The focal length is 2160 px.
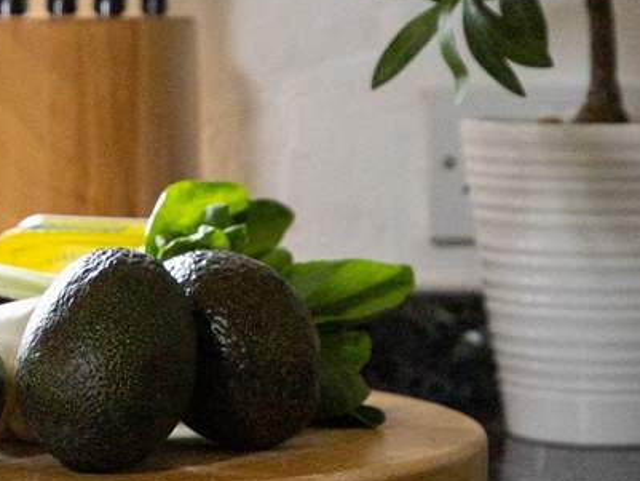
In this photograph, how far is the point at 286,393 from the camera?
1082 mm

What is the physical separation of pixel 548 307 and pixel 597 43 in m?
0.18

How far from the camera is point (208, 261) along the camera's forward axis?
1.10 m

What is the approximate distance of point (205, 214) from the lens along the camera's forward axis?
124 cm

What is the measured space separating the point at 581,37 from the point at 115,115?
35 cm

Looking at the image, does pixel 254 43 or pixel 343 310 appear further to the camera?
pixel 254 43

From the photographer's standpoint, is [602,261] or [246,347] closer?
[246,347]

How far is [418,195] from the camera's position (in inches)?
63.2

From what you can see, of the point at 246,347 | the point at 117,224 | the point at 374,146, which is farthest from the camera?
the point at 374,146

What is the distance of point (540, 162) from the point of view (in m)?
1.40

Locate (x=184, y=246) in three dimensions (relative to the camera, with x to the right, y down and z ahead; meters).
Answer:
(-0.08, 0.00, 1.21)

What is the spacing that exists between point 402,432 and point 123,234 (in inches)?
9.8

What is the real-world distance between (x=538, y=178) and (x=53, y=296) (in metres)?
0.45

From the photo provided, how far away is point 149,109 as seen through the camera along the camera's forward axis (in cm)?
148

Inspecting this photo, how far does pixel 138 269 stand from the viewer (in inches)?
41.3

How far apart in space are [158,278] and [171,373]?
5 centimetres

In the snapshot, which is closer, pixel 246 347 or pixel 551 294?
pixel 246 347

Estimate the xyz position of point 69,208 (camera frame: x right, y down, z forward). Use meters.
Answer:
(-0.17, -0.02, 1.47)

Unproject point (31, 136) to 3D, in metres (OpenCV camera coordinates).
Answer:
(-0.20, -0.07, 1.47)

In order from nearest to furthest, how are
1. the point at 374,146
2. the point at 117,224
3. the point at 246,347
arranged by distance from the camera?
the point at 246,347 < the point at 117,224 < the point at 374,146

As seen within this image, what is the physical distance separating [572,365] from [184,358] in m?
0.45

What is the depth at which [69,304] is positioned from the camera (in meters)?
1.04

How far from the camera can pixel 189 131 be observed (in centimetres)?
151
